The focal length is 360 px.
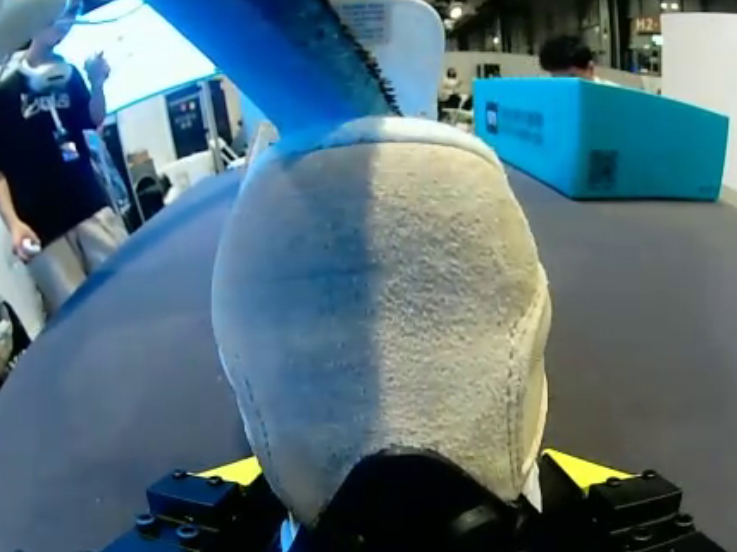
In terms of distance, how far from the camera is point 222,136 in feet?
13.146

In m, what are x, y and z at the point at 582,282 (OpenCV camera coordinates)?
(0.144, 0.001, 0.215)

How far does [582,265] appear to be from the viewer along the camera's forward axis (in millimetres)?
233

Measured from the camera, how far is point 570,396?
0.450 ft

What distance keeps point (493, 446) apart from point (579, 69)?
1417 mm

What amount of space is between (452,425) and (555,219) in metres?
0.310

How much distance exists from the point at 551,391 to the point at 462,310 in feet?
0.359

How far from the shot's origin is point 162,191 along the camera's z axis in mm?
3306

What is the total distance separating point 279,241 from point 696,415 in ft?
0.601

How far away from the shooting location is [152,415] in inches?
6.58

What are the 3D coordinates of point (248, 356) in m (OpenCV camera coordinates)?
(-0.025, 0.016, 0.071)

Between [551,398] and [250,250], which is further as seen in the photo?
[551,398]

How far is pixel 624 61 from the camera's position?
4498 millimetres

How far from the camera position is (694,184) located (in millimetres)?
342

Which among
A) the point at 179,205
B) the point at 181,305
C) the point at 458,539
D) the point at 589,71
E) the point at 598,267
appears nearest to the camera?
the point at 458,539

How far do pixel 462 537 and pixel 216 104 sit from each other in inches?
192.66

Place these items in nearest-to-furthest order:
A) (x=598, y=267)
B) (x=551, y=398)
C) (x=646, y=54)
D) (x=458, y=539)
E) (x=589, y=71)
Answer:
1. (x=458, y=539)
2. (x=551, y=398)
3. (x=598, y=267)
4. (x=589, y=71)
5. (x=646, y=54)

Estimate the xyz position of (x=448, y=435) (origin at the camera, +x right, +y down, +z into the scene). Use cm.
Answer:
(1.5, 3.1, 6.4)

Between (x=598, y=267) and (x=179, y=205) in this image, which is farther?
(x=179, y=205)

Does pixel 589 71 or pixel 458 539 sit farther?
pixel 589 71

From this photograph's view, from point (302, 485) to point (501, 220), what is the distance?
2.78 inches

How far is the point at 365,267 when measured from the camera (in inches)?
2.66

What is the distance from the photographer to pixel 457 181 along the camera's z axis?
0.067 m
